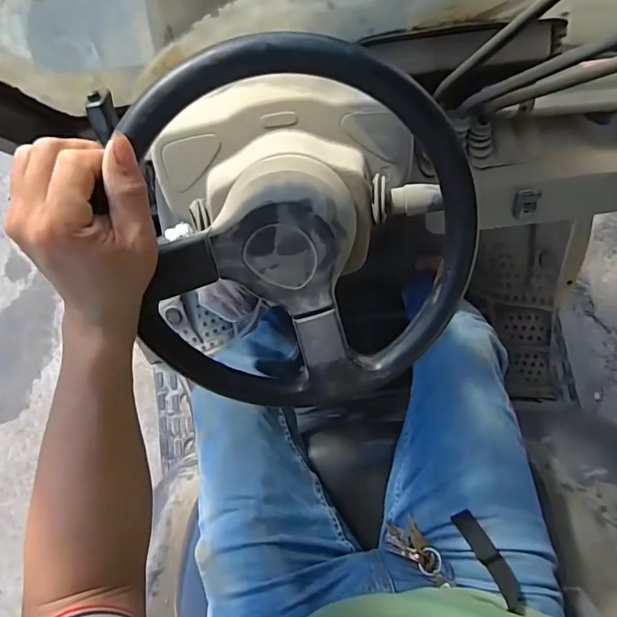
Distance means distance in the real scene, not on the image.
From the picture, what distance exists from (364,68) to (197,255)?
18.5cm

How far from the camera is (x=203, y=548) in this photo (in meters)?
0.533

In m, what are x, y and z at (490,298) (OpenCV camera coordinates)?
(0.410, -0.023, 1.065)

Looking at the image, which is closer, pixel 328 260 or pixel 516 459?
pixel 328 260

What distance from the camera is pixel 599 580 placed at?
0.674 metres

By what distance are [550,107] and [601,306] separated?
1182mm

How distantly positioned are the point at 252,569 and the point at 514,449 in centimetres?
33.6

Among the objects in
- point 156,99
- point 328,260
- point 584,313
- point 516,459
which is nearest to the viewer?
point 156,99

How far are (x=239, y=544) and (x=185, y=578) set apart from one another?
0.645 ft

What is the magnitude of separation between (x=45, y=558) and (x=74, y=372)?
138 mm

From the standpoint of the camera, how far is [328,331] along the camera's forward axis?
40.1cm

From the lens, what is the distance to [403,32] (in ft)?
1.970

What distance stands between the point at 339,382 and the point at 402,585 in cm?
26.9

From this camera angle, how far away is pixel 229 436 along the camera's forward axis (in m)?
0.582

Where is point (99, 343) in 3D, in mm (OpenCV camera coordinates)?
(-142, 24, 320)

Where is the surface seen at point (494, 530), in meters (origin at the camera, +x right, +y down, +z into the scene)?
(0.207, 0.247, 0.526)

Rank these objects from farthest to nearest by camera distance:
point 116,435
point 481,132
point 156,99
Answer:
point 481,132 > point 116,435 > point 156,99

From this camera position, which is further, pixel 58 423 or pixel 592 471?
pixel 592 471

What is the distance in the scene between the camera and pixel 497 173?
2.282ft

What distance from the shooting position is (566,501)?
0.721 metres

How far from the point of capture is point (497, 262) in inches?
40.92

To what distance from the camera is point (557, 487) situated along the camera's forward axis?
0.732 m

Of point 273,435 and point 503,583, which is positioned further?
point 273,435
